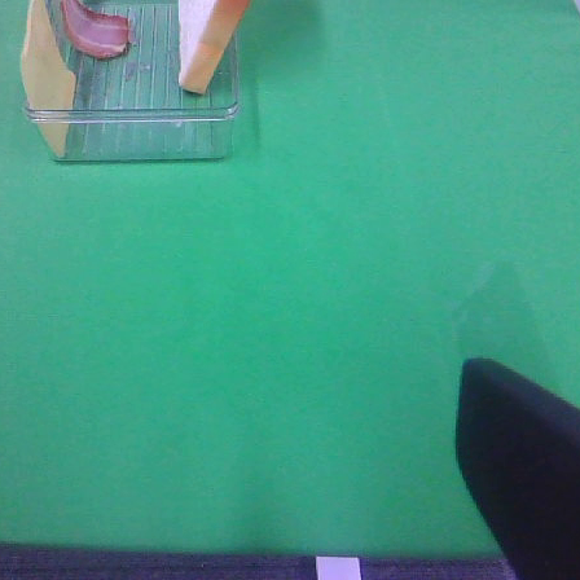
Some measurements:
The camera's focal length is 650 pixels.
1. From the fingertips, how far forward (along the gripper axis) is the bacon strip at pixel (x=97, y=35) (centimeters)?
42.6cm
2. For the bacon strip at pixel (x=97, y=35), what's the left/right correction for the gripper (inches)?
left: 2.9in
